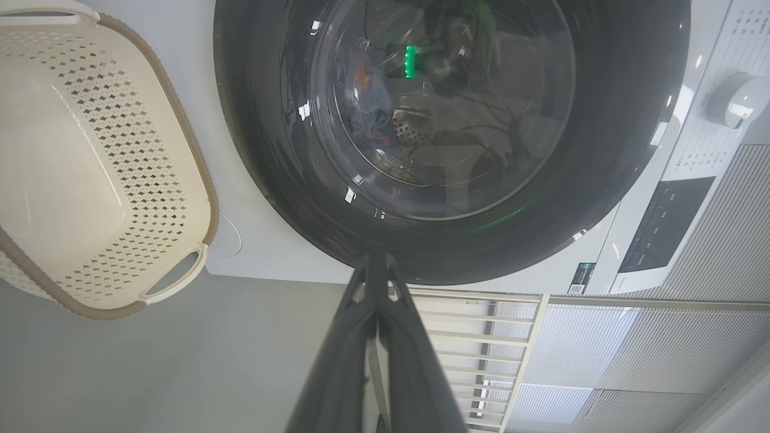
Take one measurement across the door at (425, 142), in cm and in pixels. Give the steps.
Physical span ≈ 43.5 cm
Edges: (234, 142), (649, 142)
Apparent span = 649 - 234 = 415 px
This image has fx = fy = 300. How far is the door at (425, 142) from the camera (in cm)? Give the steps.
Depth = focal length × physical span / apparent span = 300 × 43.5 / 415 = 31.4 cm
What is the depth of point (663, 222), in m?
0.356
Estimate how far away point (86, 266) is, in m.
0.360
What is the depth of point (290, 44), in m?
0.303
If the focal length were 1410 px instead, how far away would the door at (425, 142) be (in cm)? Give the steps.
Depth = focal length × physical span / apparent span = 1410 × 43.5 / 415 = 147.8 cm
